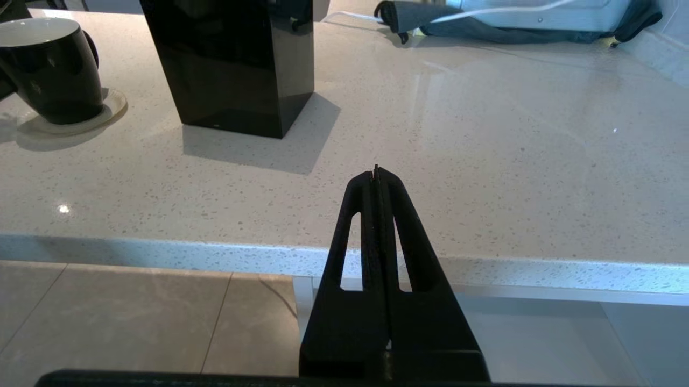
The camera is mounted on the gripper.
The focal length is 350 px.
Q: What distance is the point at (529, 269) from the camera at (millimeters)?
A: 285 mm
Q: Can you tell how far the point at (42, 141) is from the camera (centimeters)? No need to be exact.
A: 38 cm
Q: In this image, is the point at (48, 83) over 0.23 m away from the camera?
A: yes
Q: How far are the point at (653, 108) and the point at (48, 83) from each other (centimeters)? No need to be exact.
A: 75 cm
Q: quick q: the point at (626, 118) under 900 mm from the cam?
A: yes
